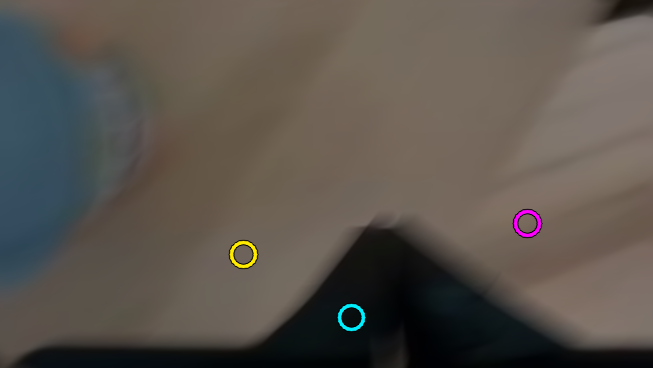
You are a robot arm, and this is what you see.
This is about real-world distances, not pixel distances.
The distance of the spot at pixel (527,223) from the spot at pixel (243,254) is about 0.131 m.
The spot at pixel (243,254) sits 0.166 m from the camera.
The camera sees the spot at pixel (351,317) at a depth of 0.066 m.
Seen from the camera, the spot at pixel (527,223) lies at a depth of 0.224 m.
